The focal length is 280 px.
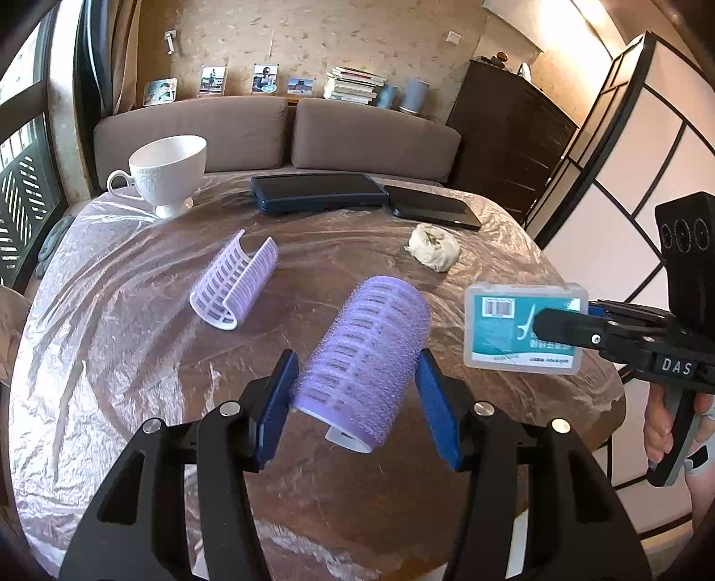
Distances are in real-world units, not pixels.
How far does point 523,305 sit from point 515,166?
5.519 feet

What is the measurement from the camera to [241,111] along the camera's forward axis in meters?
0.886

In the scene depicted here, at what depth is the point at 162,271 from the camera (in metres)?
0.186

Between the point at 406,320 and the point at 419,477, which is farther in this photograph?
the point at 419,477

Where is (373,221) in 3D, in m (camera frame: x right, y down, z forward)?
(0.021, -0.077, 0.296)

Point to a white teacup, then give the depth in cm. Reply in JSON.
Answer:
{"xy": [166, 172], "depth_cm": 18.0}

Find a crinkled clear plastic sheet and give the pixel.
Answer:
(80, 358)

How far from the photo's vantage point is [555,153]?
1.301 meters

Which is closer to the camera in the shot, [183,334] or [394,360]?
[394,360]

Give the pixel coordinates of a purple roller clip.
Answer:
(235,284)

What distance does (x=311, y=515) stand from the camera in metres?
0.111

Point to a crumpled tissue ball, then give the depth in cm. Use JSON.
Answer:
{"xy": [434, 247], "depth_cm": 25.5}

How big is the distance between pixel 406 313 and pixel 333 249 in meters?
0.158

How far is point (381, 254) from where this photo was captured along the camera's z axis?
0.262 meters

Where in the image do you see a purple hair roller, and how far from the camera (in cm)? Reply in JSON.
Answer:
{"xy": [363, 358], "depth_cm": 9.0}

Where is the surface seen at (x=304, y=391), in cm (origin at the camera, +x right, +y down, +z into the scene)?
(-1.6, 3.3, 8.5)

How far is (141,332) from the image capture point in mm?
149

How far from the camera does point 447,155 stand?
1.345 m

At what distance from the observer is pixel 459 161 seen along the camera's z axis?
4.700 feet

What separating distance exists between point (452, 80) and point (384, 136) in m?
0.720

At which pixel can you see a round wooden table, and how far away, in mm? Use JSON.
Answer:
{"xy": [134, 403], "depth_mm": 119}

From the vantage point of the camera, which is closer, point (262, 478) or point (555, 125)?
point (262, 478)

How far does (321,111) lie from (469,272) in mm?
1103
